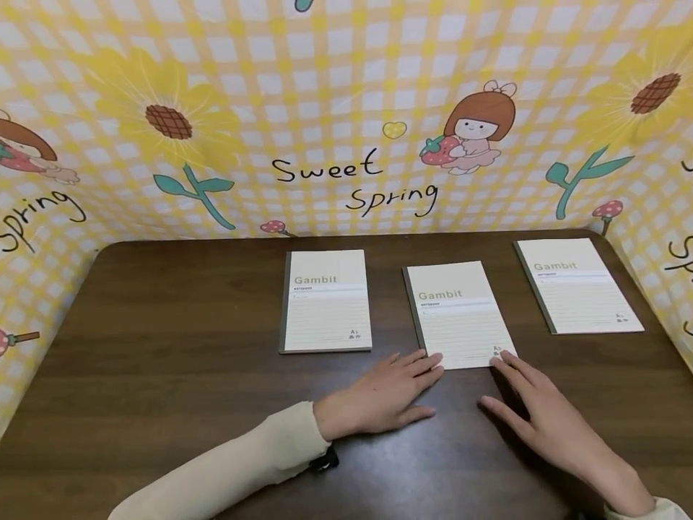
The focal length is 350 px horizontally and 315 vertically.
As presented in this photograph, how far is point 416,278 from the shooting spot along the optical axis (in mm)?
636

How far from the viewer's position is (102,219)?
0.655m

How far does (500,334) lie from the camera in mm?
570

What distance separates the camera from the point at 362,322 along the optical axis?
22.44 inches

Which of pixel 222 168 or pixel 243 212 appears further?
pixel 243 212

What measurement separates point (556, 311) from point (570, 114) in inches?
13.24

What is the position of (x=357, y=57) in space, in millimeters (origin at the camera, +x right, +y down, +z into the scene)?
(12, -242, 380)

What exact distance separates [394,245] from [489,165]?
0.761ft

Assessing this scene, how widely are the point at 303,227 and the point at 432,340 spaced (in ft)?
1.064

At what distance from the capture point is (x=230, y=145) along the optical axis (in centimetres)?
47.3

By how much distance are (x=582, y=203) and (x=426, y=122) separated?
14.98 inches

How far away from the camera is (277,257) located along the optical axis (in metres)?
0.682

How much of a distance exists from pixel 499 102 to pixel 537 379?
408 millimetres

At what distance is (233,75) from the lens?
1.242 ft

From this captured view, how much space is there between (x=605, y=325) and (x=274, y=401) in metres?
0.539

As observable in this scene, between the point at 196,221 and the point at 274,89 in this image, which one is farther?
the point at 196,221

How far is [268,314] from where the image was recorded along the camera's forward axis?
23.55 inches

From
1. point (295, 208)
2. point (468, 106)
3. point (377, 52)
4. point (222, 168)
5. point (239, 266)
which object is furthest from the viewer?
point (239, 266)

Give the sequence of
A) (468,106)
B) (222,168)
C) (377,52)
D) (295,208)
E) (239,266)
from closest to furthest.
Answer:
1. (377,52)
2. (468,106)
3. (222,168)
4. (295,208)
5. (239,266)

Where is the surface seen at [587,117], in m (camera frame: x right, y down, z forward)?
(0.327, -0.214, 0.484)

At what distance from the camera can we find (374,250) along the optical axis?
26.47 inches

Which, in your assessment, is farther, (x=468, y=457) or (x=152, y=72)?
(x=468, y=457)

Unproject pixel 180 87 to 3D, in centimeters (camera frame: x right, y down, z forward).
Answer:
(-18.7, -21.6, 39.5)
